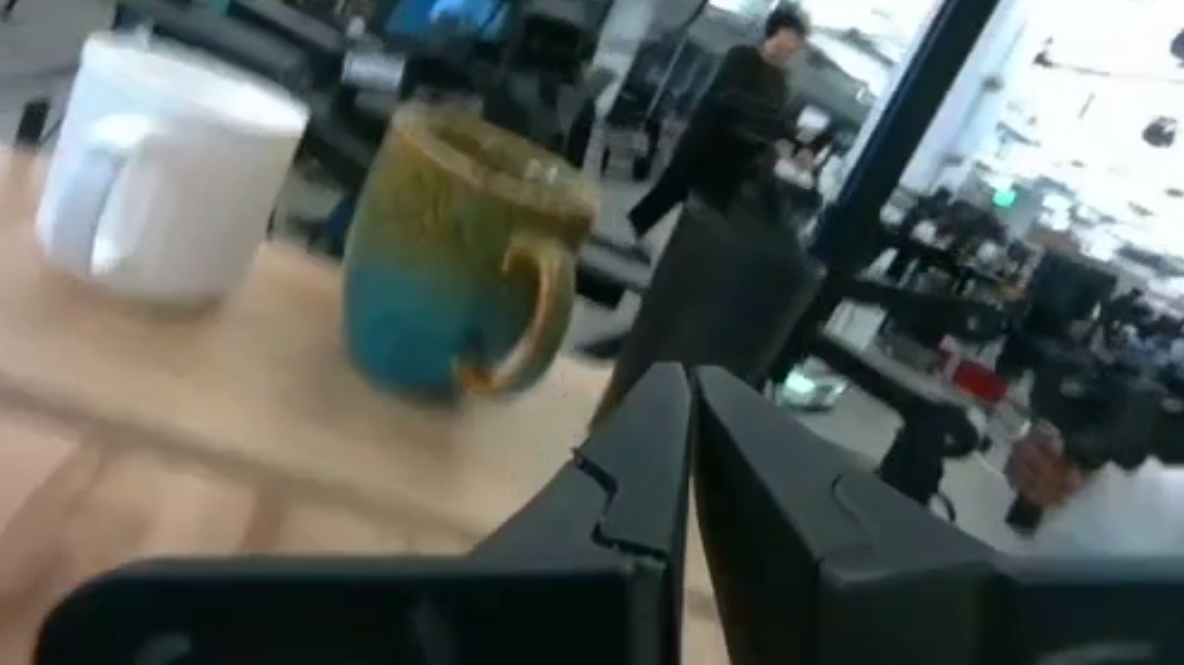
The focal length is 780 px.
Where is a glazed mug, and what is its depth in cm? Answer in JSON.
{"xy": [477, 206], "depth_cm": 30.4}
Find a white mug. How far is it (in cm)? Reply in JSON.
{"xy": [178, 135], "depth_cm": 28.1}
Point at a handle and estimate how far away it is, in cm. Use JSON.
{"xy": [120, 135], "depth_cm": 27.4}
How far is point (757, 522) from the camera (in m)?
0.072
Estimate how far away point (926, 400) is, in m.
0.885
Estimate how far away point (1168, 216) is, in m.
3.863
